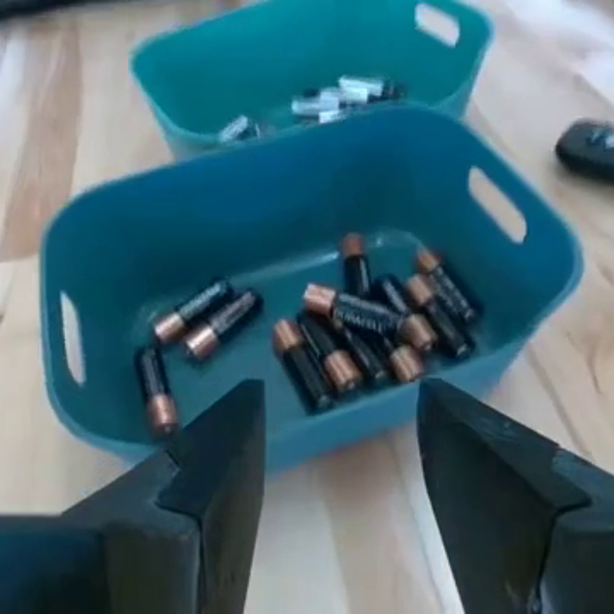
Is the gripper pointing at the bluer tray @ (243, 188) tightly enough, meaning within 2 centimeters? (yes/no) no
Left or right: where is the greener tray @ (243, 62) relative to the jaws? left
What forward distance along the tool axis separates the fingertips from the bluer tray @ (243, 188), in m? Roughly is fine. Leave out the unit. 0.19
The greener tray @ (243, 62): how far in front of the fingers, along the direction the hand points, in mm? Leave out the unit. 353
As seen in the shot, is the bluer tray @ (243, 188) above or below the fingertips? above
